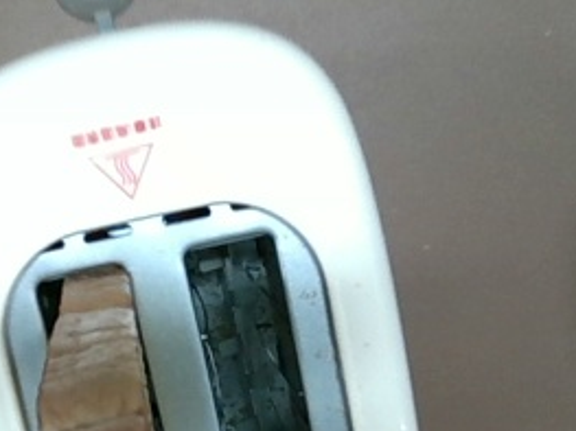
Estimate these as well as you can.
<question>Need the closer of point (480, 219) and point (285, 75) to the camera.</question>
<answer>Point (285, 75).</answer>
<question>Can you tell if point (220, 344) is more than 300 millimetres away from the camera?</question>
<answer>No.</answer>
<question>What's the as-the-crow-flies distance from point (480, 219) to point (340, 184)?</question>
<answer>About 187 millimetres.</answer>
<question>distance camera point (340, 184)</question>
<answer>About 237 millimetres.</answer>
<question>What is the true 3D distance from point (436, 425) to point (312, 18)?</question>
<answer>About 198 millimetres.</answer>
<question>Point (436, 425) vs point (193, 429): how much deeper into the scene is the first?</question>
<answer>About 174 millimetres.</answer>
